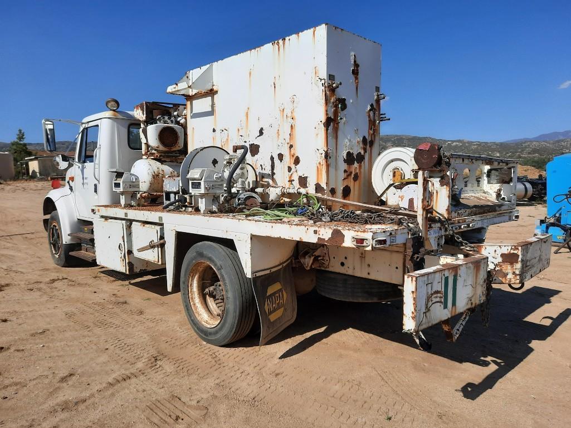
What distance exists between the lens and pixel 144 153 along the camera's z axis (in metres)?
6.36

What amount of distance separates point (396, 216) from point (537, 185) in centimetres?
1846

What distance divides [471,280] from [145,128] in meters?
5.28

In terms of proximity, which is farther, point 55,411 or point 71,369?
point 71,369

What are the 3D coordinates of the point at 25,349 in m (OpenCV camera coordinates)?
(-2.48, 1.30, 3.88)

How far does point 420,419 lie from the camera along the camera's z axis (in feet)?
9.03

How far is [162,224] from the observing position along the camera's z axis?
4.69 metres

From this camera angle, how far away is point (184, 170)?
4.77 metres

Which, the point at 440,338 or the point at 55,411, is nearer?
the point at 55,411

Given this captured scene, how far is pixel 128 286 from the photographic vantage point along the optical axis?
616 cm

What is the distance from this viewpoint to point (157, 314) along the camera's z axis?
4.89 metres

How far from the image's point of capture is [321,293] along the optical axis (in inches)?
157

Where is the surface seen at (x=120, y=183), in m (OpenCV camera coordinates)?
(-2.20, -0.40, 5.41)

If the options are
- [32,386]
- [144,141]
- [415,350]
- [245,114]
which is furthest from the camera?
[144,141]

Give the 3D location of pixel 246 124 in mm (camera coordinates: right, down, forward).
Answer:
(-483, -1110, 5035)

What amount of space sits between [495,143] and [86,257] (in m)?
71.4

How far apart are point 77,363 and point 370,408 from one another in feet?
8.41

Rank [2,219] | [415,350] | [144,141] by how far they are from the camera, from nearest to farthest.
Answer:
[415,350] → [144,141] → [2,219]

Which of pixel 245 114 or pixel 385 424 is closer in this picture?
pixel 385 424

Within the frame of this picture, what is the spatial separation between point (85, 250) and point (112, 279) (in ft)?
2.29

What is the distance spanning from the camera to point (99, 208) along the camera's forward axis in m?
5.81

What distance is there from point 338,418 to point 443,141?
60.1 metres

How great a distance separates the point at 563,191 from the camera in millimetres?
9586
